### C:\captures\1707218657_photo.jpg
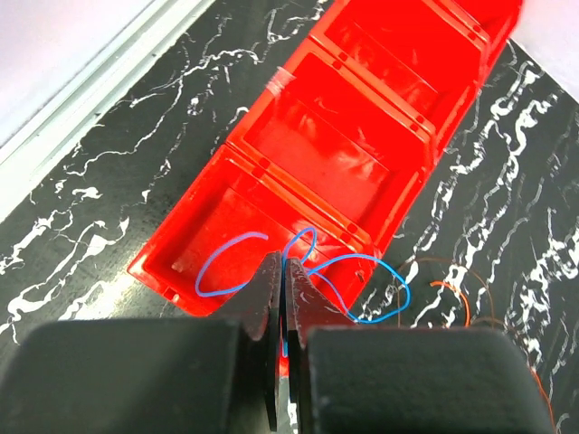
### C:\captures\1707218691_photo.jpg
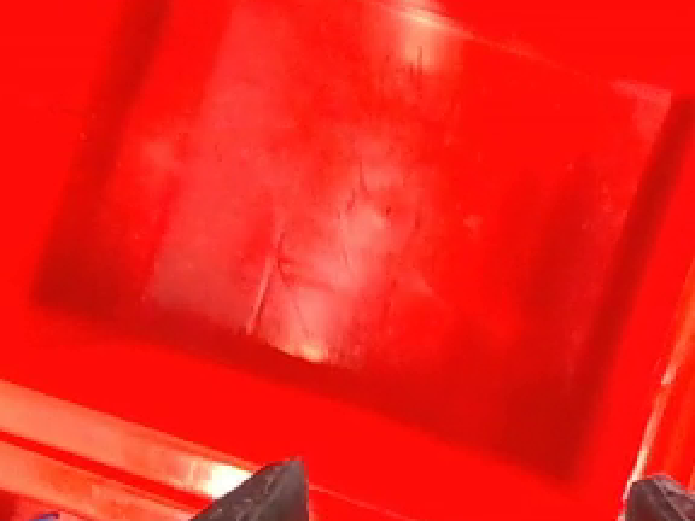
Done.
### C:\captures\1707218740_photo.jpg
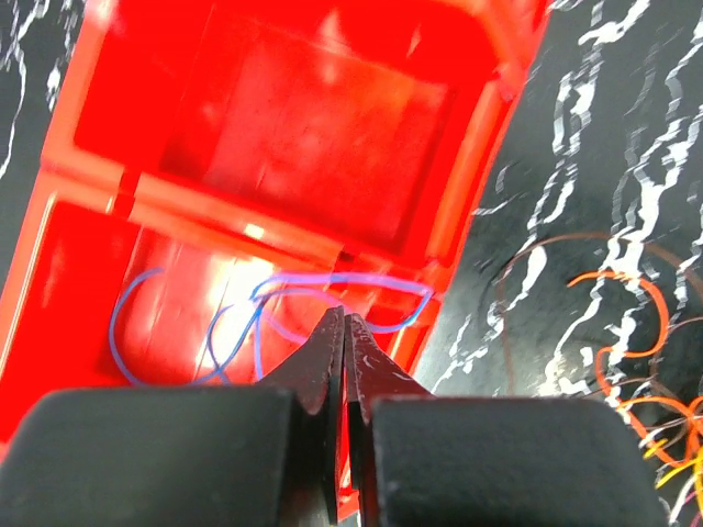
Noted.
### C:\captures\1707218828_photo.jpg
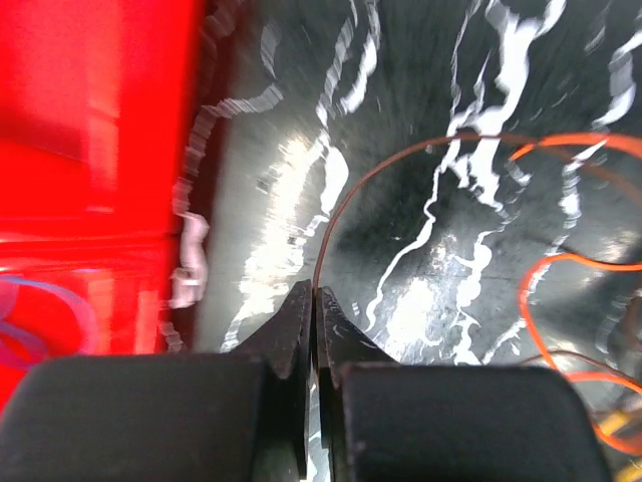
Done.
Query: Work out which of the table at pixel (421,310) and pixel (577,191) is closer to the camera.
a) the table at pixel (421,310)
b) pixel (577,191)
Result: b
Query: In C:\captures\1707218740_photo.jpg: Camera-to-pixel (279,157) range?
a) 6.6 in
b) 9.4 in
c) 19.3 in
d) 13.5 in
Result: b
